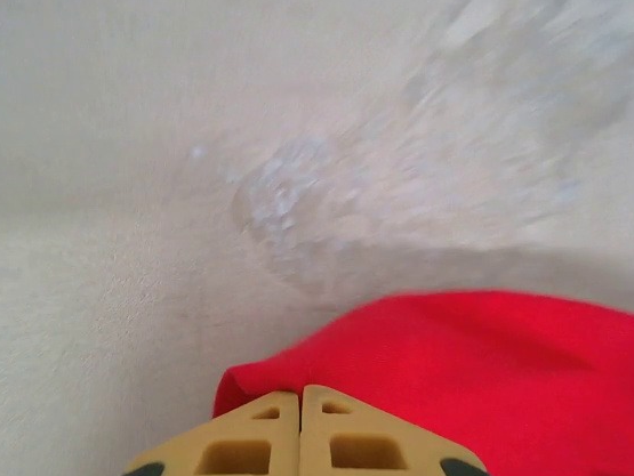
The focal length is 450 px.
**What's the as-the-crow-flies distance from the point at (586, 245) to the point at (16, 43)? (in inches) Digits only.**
11.5

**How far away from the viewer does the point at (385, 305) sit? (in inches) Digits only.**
7.8

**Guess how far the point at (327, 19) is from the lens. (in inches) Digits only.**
8.9

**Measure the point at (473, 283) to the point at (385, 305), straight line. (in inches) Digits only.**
2.1

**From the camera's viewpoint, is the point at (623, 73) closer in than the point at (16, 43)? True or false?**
false

